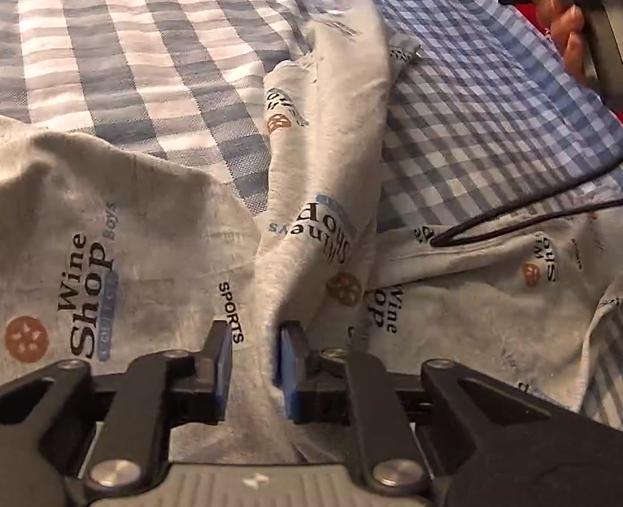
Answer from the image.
Of the spot at 54,304 and the spot at 516,441, is the latter farther from the camera?
Answer:
no
Which is the far one, the spot at 474,262 or the spot at 288,226?
Answer:
the spot at 474,262
The spot at 0,338 and the spot at 233,205: which is further from the camera?
Answer:
the spot at 233,205
please estimate depth for the spot at 254,29
No need to be exact.
Answer:
roughly 336 mm
How far apart are the spot at 0,338 and the spot at 516,441 in real space, point to point? No need to be exact.
Answer:
roughly 162 mm
